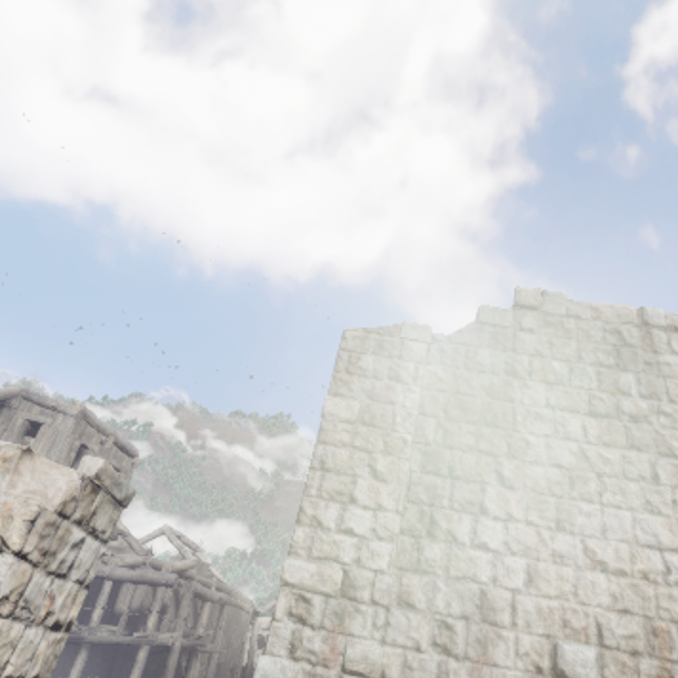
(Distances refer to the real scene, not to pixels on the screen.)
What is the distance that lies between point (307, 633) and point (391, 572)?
45.6 inches

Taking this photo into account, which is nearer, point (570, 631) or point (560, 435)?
point (570, 631)

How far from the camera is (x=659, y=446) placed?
8.17 meters

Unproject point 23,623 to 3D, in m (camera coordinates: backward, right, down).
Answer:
(-8.64, -3.95, 3.63)

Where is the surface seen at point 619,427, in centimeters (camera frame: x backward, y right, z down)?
(-837, 404, 128)

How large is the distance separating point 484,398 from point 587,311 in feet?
7.74

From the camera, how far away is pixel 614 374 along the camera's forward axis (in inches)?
347

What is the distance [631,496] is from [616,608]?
1.42 m

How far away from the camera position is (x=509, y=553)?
25.5 ft

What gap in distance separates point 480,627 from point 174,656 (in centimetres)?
2416

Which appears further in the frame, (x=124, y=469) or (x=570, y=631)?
(x=124, y=469)

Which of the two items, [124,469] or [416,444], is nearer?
[416,444]

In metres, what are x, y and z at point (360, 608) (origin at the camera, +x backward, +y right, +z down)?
(-7.42, 0.32, 3.17)

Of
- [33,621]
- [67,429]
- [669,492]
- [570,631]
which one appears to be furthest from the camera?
[67,429]

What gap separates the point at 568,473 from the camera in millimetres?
8163

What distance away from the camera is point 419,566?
7.83m

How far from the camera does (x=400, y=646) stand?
7.43 metres

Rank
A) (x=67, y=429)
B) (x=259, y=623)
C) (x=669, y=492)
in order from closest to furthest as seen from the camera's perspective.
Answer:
(x=669, y=492)
(x=67, y=429)
(x=259, y=623)

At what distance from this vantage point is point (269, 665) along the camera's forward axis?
7.24 metres

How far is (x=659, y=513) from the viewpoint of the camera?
776 centimetres

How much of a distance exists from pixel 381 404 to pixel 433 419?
0.80 meters

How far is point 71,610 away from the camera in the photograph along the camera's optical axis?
32.2ft

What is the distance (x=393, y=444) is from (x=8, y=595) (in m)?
4.99
